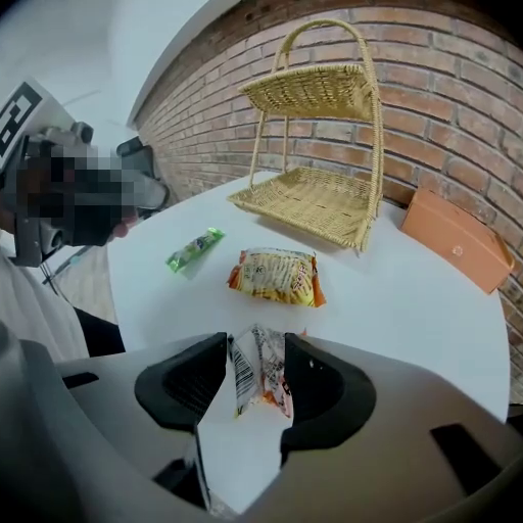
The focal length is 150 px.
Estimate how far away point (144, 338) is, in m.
0.149
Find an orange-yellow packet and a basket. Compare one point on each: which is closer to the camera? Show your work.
Orange-yellow packet: pixel (277, 275), depth ~ 15.4 cm
Basket: pixel (333, 205), depth ~ 28.1 cm
Compare the depths: 15.4 < 28.1
Answer: orange-yellow packet
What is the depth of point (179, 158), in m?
1.057
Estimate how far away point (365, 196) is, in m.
0.282
